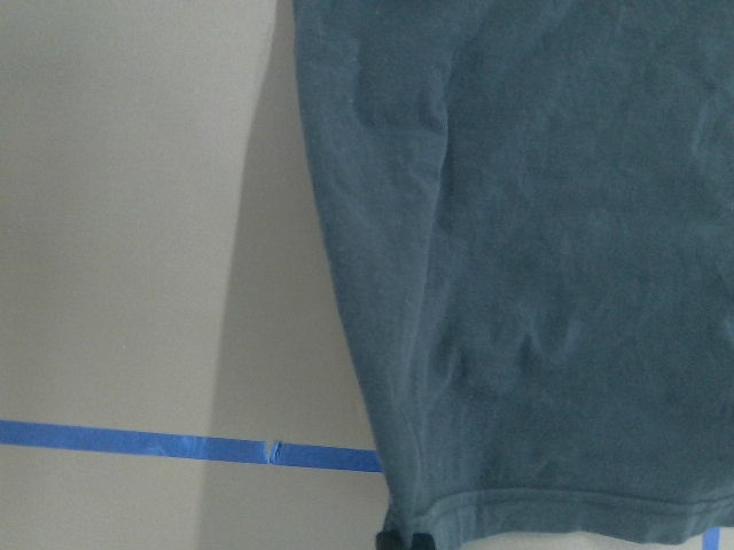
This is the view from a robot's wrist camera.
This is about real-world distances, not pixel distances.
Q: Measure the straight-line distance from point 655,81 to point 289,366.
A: 23.3 centimeters
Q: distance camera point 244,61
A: 24.4 centimeters
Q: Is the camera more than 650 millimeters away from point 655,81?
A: No
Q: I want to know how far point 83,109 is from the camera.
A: 23.2 centimeters
